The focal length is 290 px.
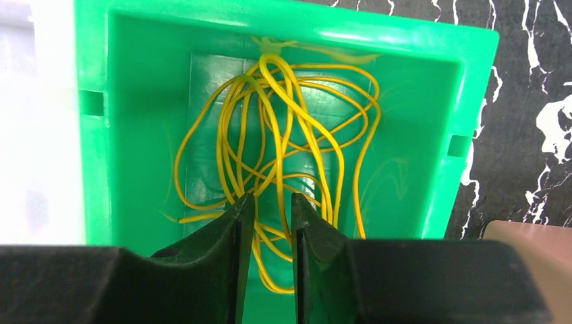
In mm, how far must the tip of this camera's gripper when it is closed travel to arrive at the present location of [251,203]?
27

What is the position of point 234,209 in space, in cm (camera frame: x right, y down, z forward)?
(-2.0, 1.7, 11.4)

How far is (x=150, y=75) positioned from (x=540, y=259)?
0.673 ft

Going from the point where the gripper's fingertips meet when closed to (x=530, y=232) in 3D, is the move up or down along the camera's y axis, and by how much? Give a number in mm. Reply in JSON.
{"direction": "down", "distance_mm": 23}

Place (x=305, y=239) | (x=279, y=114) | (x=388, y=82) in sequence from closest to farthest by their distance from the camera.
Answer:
(x=305, y=239), (x=388, y=82), (x=279, y=114)

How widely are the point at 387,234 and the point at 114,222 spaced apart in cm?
10.1

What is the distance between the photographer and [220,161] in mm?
155

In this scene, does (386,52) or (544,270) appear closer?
(386,52)

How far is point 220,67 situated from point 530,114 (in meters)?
0.181

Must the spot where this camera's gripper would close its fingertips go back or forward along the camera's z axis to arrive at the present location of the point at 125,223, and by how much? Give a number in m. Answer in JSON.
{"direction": "back", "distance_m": 0.050}

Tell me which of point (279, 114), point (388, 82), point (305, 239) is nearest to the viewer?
point (305, 239)

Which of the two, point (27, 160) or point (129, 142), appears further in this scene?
point (27, 160)

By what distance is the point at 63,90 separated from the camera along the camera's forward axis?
0.272ft

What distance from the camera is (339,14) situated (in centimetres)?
8.2

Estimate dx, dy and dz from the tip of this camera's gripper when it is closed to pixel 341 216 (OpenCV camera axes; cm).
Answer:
(4.1, 1.3, 2.6)

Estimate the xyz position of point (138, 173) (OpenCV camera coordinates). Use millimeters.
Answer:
(-54, 3, 106)

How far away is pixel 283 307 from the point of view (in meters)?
0.180

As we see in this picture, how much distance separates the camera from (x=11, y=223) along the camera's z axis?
172 millimetres

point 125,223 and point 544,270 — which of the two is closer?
point 125,223

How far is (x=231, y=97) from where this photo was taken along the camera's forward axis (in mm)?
153

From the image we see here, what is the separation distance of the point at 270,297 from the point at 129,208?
118mm

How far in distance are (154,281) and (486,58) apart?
0.102m

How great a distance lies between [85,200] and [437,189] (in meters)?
0.113

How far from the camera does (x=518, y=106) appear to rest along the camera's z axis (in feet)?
0.556

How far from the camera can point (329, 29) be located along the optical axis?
0.082 metres

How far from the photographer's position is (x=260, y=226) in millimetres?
171

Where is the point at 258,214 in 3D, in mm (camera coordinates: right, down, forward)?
(-17, 29, 173)
